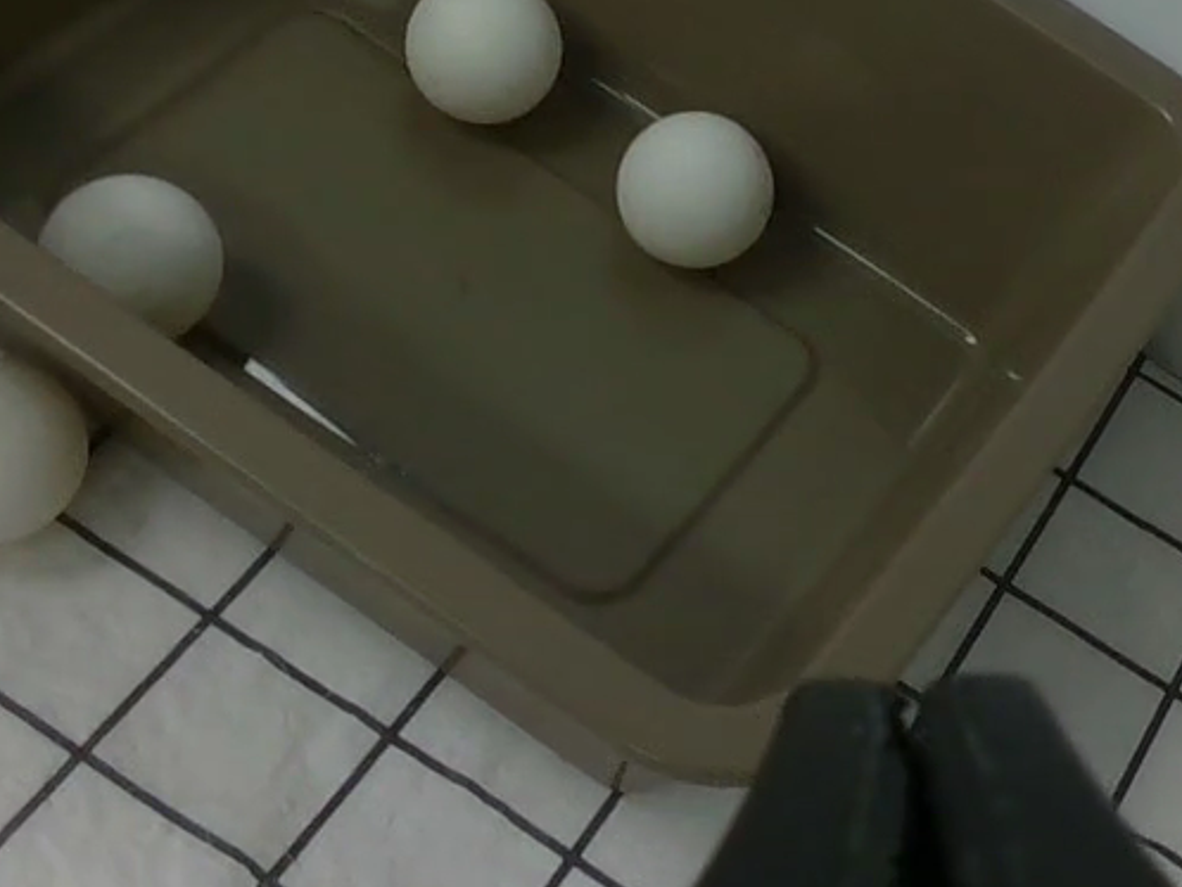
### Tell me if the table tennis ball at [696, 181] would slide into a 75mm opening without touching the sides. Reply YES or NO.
YES.

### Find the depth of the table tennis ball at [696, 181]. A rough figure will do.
The range from the camera to the table tennis ball at [696, 181] is 54cm.

